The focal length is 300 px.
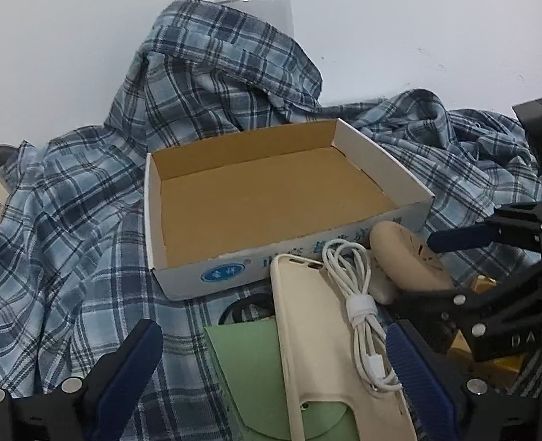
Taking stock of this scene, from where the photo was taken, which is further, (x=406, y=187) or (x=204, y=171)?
(x=204, y=171)

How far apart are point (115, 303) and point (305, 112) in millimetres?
314

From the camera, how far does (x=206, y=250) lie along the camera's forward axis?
0.26 m

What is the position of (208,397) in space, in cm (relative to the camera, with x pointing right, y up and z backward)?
(-4.1, -11.2, -16.7)

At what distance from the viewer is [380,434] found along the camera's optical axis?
0.404 feet

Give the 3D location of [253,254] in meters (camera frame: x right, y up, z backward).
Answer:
(-0.012, -0.023, -0.208)

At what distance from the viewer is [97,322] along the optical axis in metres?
0.19

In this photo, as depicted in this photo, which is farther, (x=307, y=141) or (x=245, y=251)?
(x=307, y=141)

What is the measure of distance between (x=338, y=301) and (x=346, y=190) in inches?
6.07

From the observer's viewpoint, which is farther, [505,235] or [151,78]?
[151,78]

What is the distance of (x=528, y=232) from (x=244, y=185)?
10.82 inches

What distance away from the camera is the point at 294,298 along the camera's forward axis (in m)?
0.19

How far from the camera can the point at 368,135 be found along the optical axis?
0.38 metres

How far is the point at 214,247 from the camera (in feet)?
0.86

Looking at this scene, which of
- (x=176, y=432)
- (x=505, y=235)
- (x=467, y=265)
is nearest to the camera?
(x=176, y=432)

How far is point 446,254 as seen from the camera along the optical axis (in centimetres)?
24.1

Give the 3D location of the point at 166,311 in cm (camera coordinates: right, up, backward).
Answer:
(-7.9, -6.8, -21.3)

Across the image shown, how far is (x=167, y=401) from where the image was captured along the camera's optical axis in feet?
0.52

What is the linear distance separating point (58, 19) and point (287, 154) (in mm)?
416

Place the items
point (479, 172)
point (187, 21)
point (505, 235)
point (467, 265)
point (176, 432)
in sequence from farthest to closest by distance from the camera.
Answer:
point (479, 172), point (187, 21), point (467, 265), point (505, 235), point (176, 432)

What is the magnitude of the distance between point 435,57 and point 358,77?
0.743 feet

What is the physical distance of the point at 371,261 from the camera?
0.686ft

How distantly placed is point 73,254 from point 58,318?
7.1 centimetres
